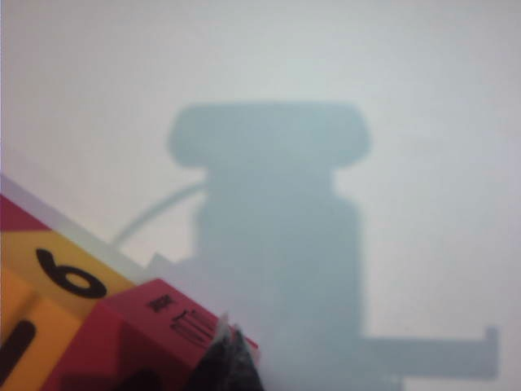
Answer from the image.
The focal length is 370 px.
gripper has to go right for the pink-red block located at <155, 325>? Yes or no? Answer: No.
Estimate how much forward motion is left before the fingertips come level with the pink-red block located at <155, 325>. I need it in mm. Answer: 12
